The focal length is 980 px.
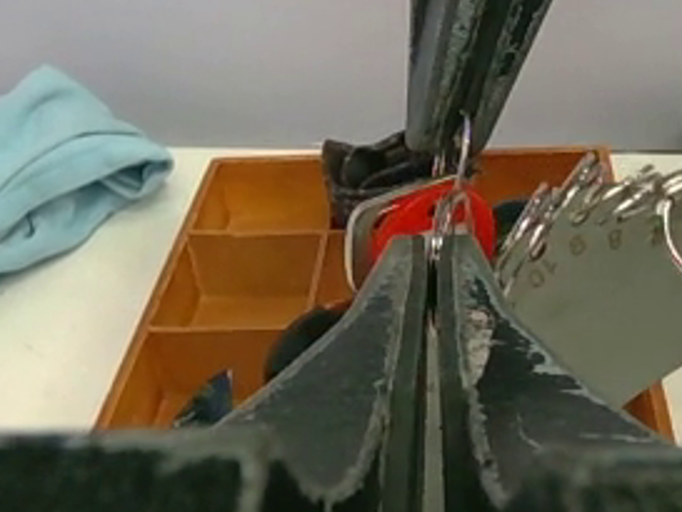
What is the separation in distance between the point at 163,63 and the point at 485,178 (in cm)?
32.4

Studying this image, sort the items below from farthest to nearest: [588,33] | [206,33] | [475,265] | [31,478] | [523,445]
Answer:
[206,33]
[588,33]
[475,265]
[523,445]
[31,478]

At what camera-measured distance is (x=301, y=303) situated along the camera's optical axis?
1.924ft

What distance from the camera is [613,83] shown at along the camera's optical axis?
740 mm

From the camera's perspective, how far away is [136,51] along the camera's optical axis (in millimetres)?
806

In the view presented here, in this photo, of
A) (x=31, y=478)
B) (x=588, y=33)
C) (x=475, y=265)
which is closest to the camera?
(x=31, y=478)

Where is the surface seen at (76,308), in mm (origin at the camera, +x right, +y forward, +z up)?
(-160, 625, -30)

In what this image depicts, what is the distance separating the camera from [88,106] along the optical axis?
72.5cm

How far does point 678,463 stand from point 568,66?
0.740 meters

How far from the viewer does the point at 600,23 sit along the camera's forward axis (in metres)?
0.713

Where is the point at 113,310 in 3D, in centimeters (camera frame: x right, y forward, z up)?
(-13.6, 61.8, -3.1)

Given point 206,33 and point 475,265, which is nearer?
point 475,265

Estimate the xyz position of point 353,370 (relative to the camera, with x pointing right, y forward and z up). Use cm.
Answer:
(0.1, 9.5, -1.1)

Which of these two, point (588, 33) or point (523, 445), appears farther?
point (588, 33)

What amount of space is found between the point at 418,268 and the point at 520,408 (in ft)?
0.160

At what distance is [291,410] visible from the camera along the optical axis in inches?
3.37

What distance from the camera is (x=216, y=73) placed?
2.640 feet

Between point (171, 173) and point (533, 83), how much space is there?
0.287 metres

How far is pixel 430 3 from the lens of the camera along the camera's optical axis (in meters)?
0.162

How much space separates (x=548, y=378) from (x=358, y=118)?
2.376 ft

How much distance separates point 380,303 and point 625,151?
2.304 ft

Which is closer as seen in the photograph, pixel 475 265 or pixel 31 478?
pixel 31 478

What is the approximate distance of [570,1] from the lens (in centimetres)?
70.7
